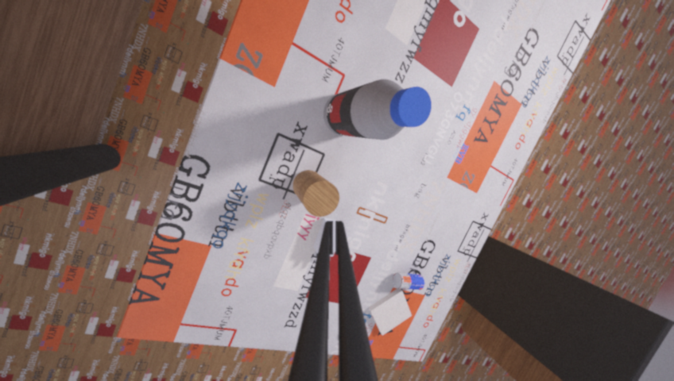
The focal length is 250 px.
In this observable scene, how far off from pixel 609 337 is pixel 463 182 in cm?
117.1

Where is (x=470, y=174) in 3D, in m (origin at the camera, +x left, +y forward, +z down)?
(-0.239, 0.437, -0.029)

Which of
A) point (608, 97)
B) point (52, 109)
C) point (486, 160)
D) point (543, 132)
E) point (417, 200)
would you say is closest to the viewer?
point (417, 200)

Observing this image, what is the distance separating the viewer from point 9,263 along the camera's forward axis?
0.819 m

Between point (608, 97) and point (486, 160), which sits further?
point (608, 97)

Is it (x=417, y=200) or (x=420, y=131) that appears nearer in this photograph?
(x=420, y=131)

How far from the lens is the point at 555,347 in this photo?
3.593 ft

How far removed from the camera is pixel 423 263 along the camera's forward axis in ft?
1.484

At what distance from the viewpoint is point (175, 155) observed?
900 mm

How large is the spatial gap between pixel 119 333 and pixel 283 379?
1309mm

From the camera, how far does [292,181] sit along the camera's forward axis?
0.334 metres

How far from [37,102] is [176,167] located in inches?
15.46

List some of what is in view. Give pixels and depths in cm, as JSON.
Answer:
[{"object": "tile", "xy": [390, 311], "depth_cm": 44.1}, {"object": "battery", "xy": [408, 281], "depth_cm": 41.8}, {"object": "bottle", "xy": [377, 109], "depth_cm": 20.9}, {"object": "cylinder", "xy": [315, 193], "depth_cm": 27.2}]

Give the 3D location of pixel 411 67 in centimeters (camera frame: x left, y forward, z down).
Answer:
(-10.6, 35.0, -17.5)

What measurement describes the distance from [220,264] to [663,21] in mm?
2930

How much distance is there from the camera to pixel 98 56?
2.203 feet

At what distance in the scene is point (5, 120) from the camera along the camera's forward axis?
484 mm

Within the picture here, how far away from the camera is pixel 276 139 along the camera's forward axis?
1.027 feet
